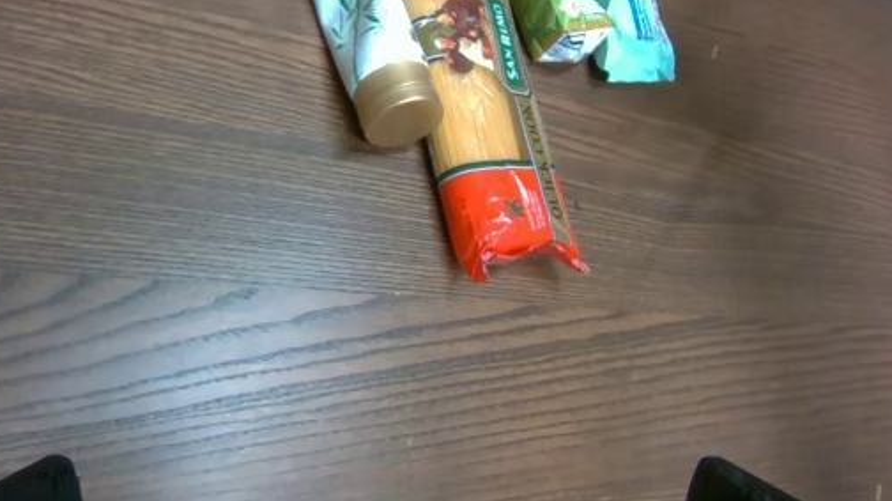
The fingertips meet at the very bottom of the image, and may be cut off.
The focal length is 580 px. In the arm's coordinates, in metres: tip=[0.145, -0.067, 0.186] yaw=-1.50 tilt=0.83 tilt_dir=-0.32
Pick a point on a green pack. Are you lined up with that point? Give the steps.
Green pack: at (561, 18)
Going straight down, the gripper lands at: (208, 467)
Gap right in the image ≈ 0.201 m
Gap up in the image ≈ 0.293 m
Image right, in the arm's axes = (cos(yaw), sin(yaw)) = (cos(-1.50), sin(-1.50)) = (0.071, -0.997)
Image up, in the arm's axes = (-sin(yaw), cos(yaw)) = (0.997, 0.071)
Move = gap right * image right + gap up * image up = 0.201 * (0.071, -0.997) + 0.293 * (0.997, 0.071) = (0.306, -0.180) m
Target = tip + move = (0.145, -0.067) + (0.306, -0.180) = (0.451, -0.247) m
Distance to move = sqrt(0.306^2 + (-0.180)^2) = 0.355 m
Lined up (within 0.02 m)? 0.355 >= 0.02, so no
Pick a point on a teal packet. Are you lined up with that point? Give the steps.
Teal packet: at (632, 55)
Going straight down, the gripper lands at: (208, 467)
Gap right in the image ≈ 0.281 m
Gap up in the image ≈ 0.300 m
Image right, in the arm's axes = (cos(yaw), sin(yaw)) = (cos(-1.50), sin(-1.50)) = (0.071, -0.997)
Image up, in the arm's axes = (-sin(yaw), cos(yaw)) = (0.997, 0.071)
Move = gap right * image right + gap up * image up = 0.281 * (0.071, -0.997) + 0.300 * (0.997, 0.071) = (0.319, -0.259) m
Target = tip + move = (0.145, -0.067) + (0.319, -0.259) = (0.464, -0.326) m
Distance to move = sqrt(0.319^2 + (-0.259)^2) = 0.411 m
Lined up (within 0.02 m)? 0.411 >= 0.02, so no
